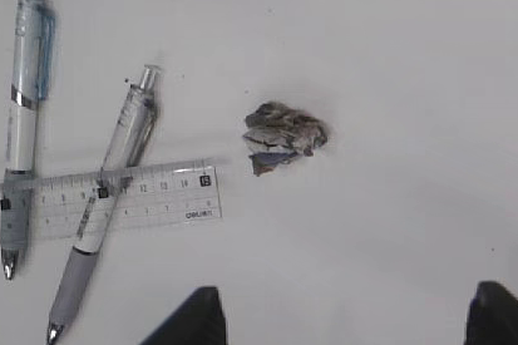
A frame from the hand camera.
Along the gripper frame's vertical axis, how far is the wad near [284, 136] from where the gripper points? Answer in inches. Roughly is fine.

Down 1in

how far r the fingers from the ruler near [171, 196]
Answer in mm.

Roughly 190mm

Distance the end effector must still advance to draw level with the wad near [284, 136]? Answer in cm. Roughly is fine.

Roughly 16cm

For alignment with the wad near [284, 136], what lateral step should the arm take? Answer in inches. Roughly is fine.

Left 1in

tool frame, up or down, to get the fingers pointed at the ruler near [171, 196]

Down

